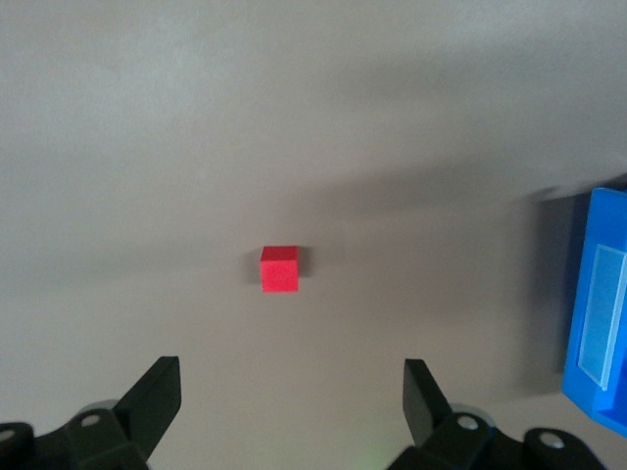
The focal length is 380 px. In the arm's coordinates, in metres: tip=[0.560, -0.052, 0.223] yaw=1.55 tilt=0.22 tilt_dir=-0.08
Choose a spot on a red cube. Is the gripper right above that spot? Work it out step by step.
Red cube: at (279, 269)
Spot straight below the gripper: (308, 234)
Offset right in the picture: about -0.026 m
Offset up in the picture: about -0.025 m
Picture right, in the arm's axes = (cos(yaw), sin(yaw)) = (cos(1.55), sin(1.55)) = (0.021, 1.000)
Picture up, in the arm's axes = (-sin(yaw), cos(yaw)) = (-1.000, 0.021)
Move = offset right * picture right + offset up * picture up = -0.026 * (0.021, 1.000) + (-0.025) * (-1.000, 0.021) = (0.024, -0.027) m
New position = tip + move = (0.560, -0.052) + (0.024, -0.027) = (0.584, -0.079) m
Distance to move = sqrt(0.024^2 + (-0.027)^2) = 0.036 m
Lined up (within 0.02 m)? 0.036 >= 0.02, so no
